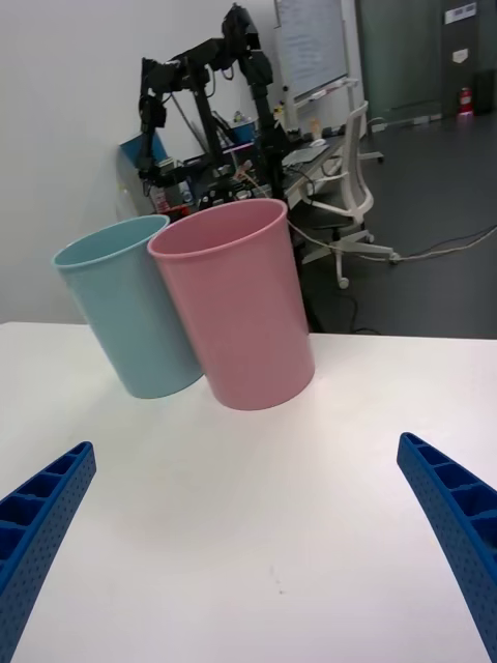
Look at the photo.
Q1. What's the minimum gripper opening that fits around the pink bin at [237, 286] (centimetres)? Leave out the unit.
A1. 14.0

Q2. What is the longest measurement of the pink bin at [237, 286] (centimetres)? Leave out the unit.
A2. 26.6

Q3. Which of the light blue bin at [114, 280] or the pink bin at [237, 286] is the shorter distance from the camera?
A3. pink bin

